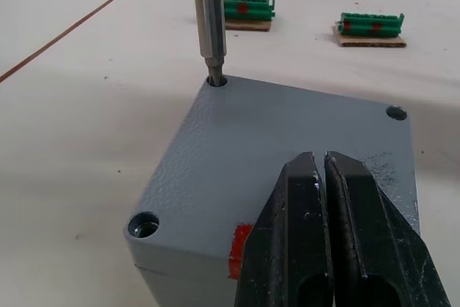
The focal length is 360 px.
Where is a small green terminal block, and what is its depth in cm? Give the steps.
Position in the image: (368, 25)
Endpoints: (337, 24), (401, 26)
Size in pixels = √((401 - 337)² + (26 - 24)²) = 64 px
True size ≈ 5.0 cm
Distance from the camera = focal length · true size / size in pixels = 360 · 5.0 / 64 = 28.1 cm
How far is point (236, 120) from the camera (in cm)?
12.2
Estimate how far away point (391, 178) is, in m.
0.111
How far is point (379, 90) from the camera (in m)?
0.232
